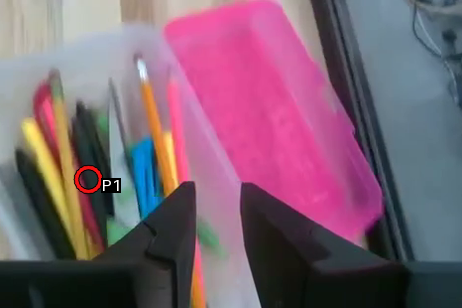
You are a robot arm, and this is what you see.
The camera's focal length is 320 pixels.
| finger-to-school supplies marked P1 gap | 105 mm |
